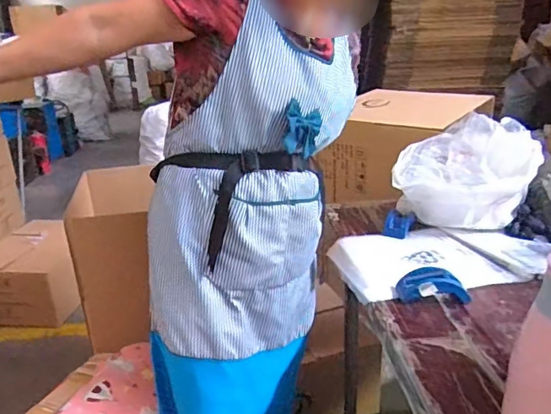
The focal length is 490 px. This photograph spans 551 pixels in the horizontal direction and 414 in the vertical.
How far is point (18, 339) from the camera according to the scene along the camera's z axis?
2.31 metres

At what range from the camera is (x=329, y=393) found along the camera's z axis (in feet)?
4.81

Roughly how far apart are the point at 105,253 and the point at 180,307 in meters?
0.53

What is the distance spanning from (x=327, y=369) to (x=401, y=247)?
47.4cm

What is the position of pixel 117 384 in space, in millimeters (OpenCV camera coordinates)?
(-353, 398, 1075)

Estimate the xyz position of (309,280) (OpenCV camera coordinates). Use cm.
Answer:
(7.2, 15.8, 105.0)

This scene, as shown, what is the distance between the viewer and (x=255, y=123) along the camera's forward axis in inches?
34.21

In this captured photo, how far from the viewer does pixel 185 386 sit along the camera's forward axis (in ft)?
3.10

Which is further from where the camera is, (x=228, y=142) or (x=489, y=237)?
(x=489, y=237)

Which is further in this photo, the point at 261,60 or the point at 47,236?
the point at 47,236

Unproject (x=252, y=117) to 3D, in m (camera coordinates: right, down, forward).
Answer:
(-0.041, -0.159, 0.865)

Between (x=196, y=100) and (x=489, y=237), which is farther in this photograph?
(x=489, y=237)

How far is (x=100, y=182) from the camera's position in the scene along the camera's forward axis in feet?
5.96

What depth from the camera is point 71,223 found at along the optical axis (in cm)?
131.7

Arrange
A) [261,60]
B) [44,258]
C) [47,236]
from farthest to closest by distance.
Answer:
[47,236]
[44,258]
[261,60]

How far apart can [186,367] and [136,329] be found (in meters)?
0.47

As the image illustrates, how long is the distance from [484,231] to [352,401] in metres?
0.62

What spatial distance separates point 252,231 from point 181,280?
159mm

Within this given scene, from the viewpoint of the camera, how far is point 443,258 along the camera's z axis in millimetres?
1155

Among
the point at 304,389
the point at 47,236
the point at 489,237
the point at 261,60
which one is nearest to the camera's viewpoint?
the point at 261,60

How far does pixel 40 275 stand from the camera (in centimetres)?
224.1

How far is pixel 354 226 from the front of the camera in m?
1.40

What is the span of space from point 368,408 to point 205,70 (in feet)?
4.13
